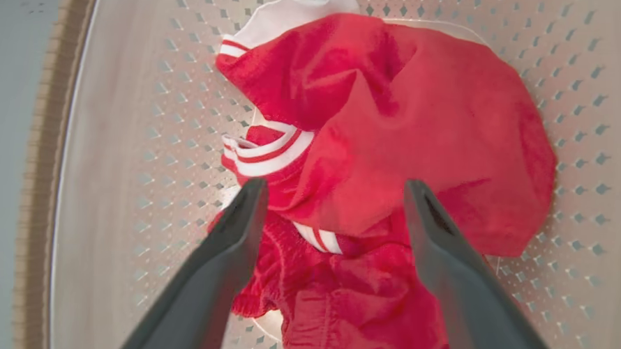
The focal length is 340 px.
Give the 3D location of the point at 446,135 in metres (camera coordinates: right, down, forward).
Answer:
(0.067, -0.019, 0.164)

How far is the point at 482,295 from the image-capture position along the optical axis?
0.07 m

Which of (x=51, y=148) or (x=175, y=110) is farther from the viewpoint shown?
(x=175, y=110)

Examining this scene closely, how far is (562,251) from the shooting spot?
0.565 feet

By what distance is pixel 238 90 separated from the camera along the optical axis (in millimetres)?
243

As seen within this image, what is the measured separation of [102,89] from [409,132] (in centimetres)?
14.3

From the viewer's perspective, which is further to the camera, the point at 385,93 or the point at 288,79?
the point at 288,79

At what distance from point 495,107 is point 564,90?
1.67 inches

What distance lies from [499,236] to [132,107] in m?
0.20

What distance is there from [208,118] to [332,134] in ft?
0.31

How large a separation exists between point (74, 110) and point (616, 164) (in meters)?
0.23

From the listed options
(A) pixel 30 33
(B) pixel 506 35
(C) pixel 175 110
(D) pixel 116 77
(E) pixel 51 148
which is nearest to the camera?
(E) pixel 51 148

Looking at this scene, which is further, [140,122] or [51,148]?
[140,122]

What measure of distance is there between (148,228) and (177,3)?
12.2cm

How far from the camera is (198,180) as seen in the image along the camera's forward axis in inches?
8.47

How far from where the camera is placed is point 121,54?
0.16 meters

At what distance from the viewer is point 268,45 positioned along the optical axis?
0.669 ft

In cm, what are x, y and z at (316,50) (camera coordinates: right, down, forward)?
(0.4, -7.3, 19.9)

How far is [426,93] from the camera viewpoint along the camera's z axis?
0.548ft

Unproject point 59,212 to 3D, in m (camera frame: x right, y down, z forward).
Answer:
(-0.104, 0.016, 0.144)

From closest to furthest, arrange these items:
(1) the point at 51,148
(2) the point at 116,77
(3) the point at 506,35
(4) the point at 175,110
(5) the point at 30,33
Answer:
(1) the point at 51,148 → (2) the point at 116,77 → (4) the point at 175,110 → (3) the point at 506,35 → (5) the point at 30,33

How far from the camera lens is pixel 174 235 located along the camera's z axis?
0.20 m

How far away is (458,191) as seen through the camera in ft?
0.54
